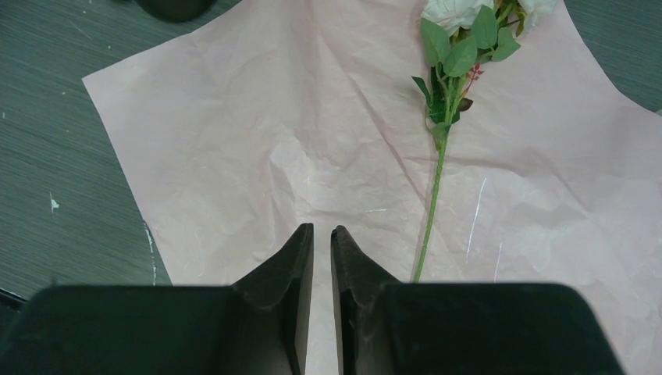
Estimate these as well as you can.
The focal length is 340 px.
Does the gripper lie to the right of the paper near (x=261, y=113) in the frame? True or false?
true
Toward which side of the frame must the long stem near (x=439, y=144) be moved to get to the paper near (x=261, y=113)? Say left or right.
left
